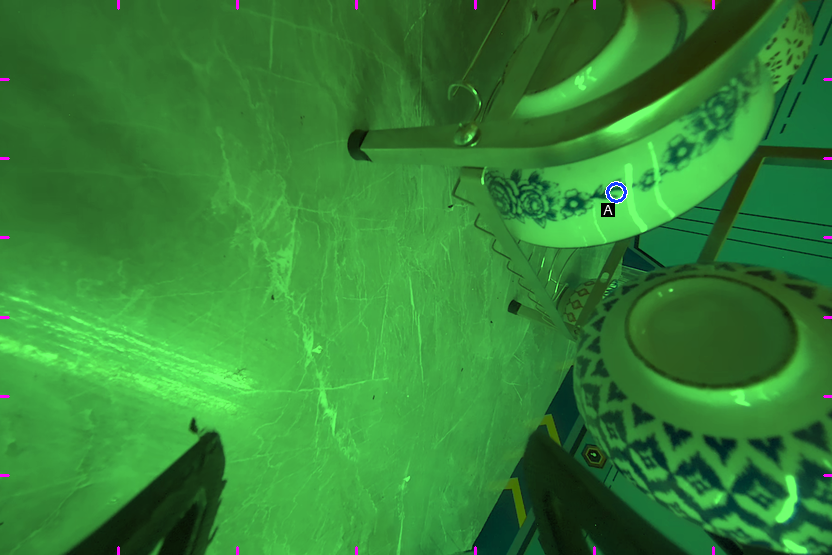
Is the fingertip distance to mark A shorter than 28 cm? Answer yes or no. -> yes
